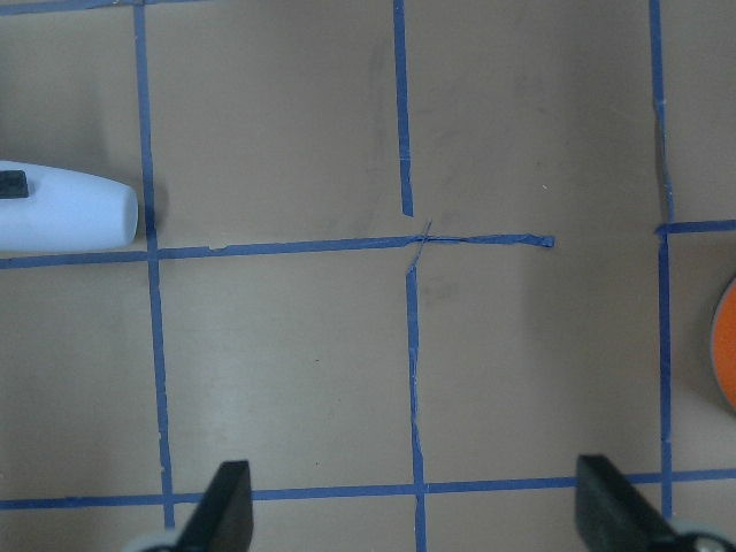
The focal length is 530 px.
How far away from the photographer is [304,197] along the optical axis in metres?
0.499

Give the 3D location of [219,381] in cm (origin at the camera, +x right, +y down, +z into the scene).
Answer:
(-14.5, 9.9, 51.3)

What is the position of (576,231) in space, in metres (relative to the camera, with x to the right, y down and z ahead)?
(0.194, -0.043, 0.499)

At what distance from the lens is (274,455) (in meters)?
0.519

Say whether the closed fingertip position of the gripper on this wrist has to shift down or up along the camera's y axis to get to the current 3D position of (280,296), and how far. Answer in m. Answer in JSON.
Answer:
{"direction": "up", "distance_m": 0.040}

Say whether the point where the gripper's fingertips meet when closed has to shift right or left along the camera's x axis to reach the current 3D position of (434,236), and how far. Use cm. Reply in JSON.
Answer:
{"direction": "right", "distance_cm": 4.8}

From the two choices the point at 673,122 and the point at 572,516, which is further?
the point at 572,516

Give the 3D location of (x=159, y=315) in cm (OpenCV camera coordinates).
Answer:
(-20.0, 3.6, 50.9)

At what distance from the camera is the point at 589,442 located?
51.6 cm

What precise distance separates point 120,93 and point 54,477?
0.377 m

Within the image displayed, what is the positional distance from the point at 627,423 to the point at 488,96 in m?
0.339

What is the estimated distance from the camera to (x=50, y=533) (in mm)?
527

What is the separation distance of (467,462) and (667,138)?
35.8cm

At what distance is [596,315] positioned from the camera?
0.506m

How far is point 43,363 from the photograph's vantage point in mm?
513

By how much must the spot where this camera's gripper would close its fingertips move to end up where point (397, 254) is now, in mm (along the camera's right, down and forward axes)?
(14, -79, 342)

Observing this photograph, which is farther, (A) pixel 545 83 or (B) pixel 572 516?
(B) pixel 572 516

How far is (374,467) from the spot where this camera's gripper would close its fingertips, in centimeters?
38.1

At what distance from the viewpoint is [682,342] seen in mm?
507

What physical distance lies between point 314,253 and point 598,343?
283mm

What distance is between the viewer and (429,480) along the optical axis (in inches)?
20.46

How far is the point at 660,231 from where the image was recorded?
1.634 ft

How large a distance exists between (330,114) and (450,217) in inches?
5.76

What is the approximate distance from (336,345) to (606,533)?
39.3cm
